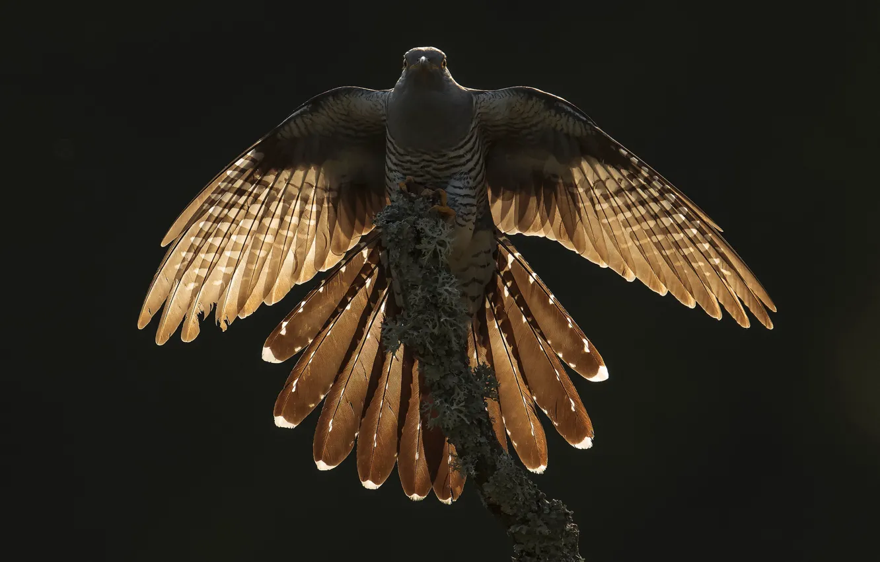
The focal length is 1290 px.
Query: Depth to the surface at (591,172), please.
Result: The camera is 92.4 cm from the surface at (591,172).
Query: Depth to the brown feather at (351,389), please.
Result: The camera is 90.2 cm from the brown feather at (351,389).
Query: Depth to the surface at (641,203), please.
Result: The camera is 91.2 cm from the surface at (641,203).
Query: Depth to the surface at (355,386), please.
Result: The camera is 90.3 cm from the surface at (355,386).
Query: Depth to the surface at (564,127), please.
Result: The camera is 90.5 cm from the surface at (564,127).
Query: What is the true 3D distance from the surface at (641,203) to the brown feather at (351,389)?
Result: Somewhere around 24.3 cm.
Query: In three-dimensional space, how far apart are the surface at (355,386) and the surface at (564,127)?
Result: I get 23.3 cm.
